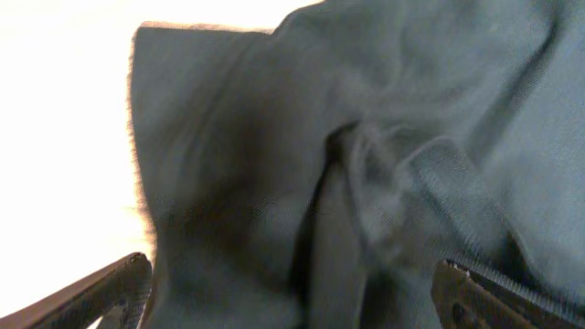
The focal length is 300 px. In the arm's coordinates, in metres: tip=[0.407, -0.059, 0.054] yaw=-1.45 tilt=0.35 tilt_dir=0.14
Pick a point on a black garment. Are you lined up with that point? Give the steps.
Black garment: at (360, 151)
Where the gripper would land: (292, 218)
Error right in the picture ≈ 0.033 m
Error up in the picture ≈ 0.035 m
Picture right, in the arm's axes = (cos(yaw), sin(yaw)) = (cos(-1.45), sin(-1.45)) = (0.121, -0.993)
Picture up, in the arm's axes = (-sin(yaw), cos(yaw)) = (0.993, 0.121)
Move = error right * picture right + error up * picture up = 0.033 * (0.121, -0.993) + 0.035 * (0.993, 0.121) = (0.039, -0.029) m
Goal = tip + move = (0.407, -0.059) + (0.039, -0.029) = (0.446, -0.088) m
Length of the move = sqrt(0.039^2 + (-0.029)^2) = 0.049 m
Lined up (within 0.02 m)? 0.049 >= 0.02, so no
